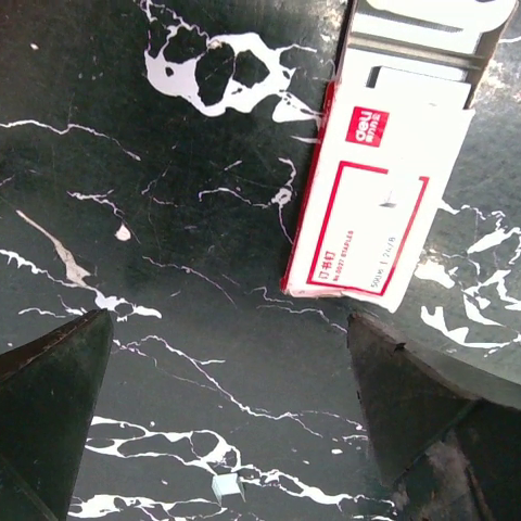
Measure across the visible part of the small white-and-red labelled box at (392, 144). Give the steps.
Actual span ~ 3.9 cm
Edge pixels: (322, 123), (454, 163)
Span in the image = sqrt((454 - 322)**2 + (163 - 123)**2) = 138 px
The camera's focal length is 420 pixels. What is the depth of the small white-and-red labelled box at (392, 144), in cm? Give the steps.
Distance from the camera = focal length * actual span / span in the image = 420 * 3.9 / 138 = 11.9 cm
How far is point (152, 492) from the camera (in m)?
0.212
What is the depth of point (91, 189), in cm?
14.6
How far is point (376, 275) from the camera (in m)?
0.139
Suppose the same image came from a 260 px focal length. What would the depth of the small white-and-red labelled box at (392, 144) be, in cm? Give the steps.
Distance from the camera = focal length * actual span / span in the image = 260 * 3.9 / 138 = 7.3 cm
